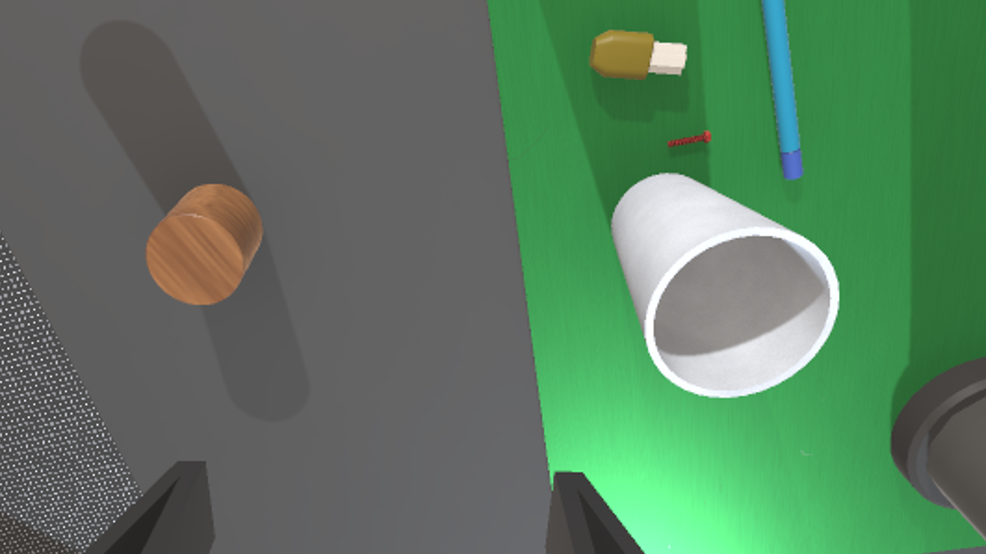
For the TCP to reach the bolt located at 691,140, what translation is needed in the TCP frame?
A) 0.126 m right, then 0.006 m up, then 0.257 m forward
B) 0.126 m left, then 0.006 m up, then 0.257 m forward
A)
For the TCP to reach the plug located at 635,54, what translation is needed in the TCP frame?
A) 0.093 m right, then 0.043 m up, then 0.246 m forward
B) 0.093 m right, then 0.043 m down, then 0.246 m forward
C) 0.093 m left, then 0.043 m up, then 0.246 m forward
D) 0.093 m left, then 0.043 m down, then 0.246 m forward
A)
For the TCP to reach the pen located at 777,36, what translation is needed in the TCP frame?
A) 0.152 m left, then 0.050 m up, then 0.252 m forward
B) 0.152 m left, then 0.050 m down, then 0.252 m forward
C) 0.152 m right, then 0.050 m up, then 0.252 m forward
D) 0.152 m right, then 0.050 m down, then 0.252 m forward
C)
to reach pixel 866,517 the gripper should move how much each direction in its frame
A) 0.268 m left, then 0.216 m up, then 0.270 m forward
B) 0.268 m left, then 0.216 m down, then 0.270 m forward
C) 0.268 m right, then 0.216 m up, then 0.270 m forward
D) 0.268 m right, then 0.216 m down, then 0.270 m forward
D)
